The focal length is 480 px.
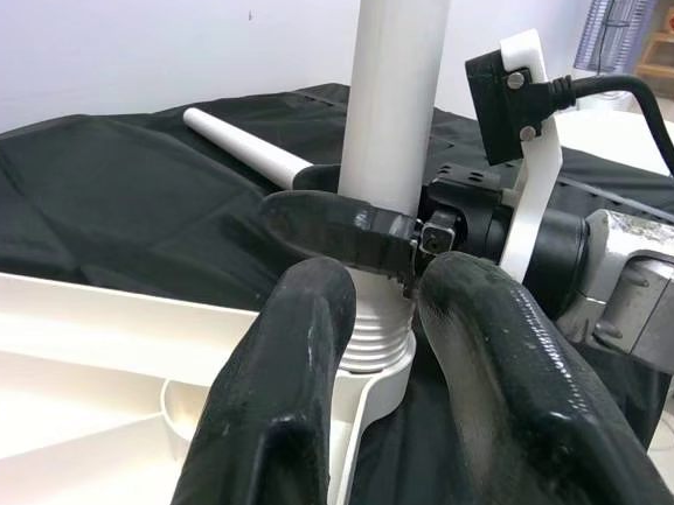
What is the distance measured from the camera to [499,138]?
0.18m

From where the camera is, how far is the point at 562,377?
0.06 metres

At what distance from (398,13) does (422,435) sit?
20.1cm

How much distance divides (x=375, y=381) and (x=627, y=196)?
45.7cm

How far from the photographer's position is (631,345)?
186 millimetres

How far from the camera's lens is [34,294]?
0.27 meters

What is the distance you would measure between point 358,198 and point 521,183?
6.6cm

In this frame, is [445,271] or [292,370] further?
[445,271]

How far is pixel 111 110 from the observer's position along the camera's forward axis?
59.4cm

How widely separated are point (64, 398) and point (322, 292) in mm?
225

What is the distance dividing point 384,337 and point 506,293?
161 mm

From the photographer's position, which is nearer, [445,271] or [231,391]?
[231,391]

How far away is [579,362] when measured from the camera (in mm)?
63

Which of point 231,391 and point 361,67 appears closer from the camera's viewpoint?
point 231,391

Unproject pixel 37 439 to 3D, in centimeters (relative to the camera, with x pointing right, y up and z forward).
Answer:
(-14.3, -9.0, 23.0)

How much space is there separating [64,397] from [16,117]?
40.8 centimetres

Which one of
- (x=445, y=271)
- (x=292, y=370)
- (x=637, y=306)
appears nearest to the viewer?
(x=292, y=370)

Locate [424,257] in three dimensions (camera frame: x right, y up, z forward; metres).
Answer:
(0.035, -0.002, 0.188)

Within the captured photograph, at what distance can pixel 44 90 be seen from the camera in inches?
20.93

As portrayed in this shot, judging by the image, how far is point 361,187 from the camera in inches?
7.88

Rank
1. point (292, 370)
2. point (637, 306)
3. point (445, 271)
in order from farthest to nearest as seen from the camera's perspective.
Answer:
point (637, 306) > point (445, 271) > point (292, 370)

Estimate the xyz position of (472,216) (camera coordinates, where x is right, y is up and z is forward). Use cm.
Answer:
(5.5, 1.5, 19.1)

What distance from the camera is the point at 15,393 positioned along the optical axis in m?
0.25
